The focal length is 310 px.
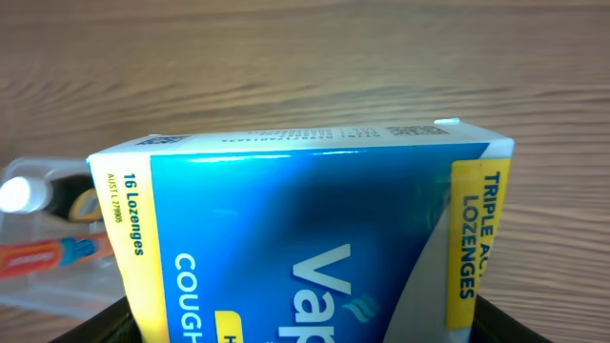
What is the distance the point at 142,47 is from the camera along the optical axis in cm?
39.8

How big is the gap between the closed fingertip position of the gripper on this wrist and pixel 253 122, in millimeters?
282

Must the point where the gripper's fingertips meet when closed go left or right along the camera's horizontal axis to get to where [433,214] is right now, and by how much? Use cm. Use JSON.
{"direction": "right", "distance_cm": 2.5}

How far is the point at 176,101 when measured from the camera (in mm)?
378

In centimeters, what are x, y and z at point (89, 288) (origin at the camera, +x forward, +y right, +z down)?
(36.9, -25.7, 14.2)

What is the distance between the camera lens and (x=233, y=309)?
0.208ft

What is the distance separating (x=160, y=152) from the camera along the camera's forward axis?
5.9cm

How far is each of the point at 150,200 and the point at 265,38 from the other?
1.138 feet

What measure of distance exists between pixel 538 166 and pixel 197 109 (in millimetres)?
369

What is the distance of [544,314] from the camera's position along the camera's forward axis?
0.280m

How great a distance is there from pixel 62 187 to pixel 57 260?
69 millimetres

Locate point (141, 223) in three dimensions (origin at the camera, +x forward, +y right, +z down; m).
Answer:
(0.062, -0.032, 0.011)

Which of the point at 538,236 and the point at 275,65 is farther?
the point at 275,65

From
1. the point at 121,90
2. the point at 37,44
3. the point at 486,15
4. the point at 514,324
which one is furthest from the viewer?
the point at 37,44

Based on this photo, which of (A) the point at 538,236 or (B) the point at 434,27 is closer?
(A) the point at 538,236

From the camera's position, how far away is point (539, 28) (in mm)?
310

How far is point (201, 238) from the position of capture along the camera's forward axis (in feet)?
0.201

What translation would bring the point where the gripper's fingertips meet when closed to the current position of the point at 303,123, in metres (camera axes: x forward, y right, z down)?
(0.250, 0.002, -0.087)

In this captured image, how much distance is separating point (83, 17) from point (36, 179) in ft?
0.905

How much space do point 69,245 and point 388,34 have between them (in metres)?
0.394

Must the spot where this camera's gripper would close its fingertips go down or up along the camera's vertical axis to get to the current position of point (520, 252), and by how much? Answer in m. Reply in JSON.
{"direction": "down", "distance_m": 0.044}

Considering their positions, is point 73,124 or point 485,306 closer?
point 485,306

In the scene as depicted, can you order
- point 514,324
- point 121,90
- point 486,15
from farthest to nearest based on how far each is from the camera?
1. point 121,90
2. point 486,15
3. point 514,324

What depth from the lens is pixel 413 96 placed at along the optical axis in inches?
12.84

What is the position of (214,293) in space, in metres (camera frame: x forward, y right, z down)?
(0.063, -0.018, 0.025)

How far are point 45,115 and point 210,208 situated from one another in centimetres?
49.0

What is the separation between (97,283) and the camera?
368mm
